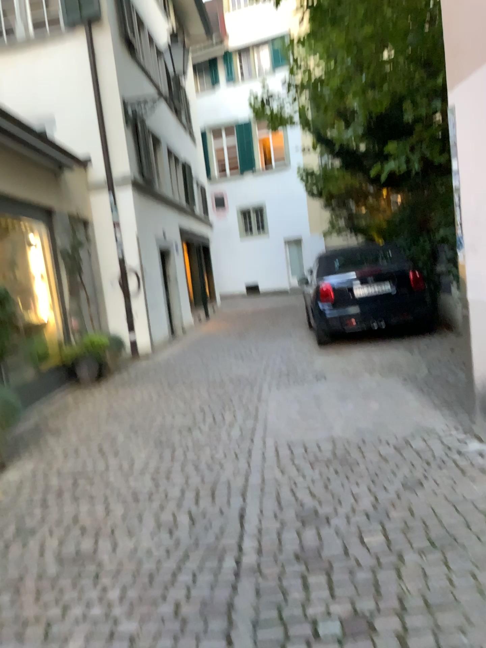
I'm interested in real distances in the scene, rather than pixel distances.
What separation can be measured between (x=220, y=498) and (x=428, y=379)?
8.83 feet

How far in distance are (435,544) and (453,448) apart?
1.12 metres

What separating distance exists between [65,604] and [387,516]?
4.85ft

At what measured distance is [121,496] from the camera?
3197mm

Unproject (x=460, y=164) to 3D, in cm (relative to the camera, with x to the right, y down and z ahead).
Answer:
(131, -91, 323)

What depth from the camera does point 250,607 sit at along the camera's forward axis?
2.06 m

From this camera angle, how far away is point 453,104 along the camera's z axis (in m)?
3.26

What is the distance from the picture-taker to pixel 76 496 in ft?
10.7

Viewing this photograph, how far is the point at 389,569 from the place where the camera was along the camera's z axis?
216cm

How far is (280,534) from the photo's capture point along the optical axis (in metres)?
2.58

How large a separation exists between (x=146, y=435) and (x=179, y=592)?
219 centimetres

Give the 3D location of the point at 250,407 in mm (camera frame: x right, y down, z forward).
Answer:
(79, 818, 4887)

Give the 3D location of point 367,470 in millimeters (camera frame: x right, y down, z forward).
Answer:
(730, 897, 3156)

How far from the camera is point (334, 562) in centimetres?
228

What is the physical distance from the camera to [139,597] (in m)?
2.18

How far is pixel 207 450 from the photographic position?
152 inches

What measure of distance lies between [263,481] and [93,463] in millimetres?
1287
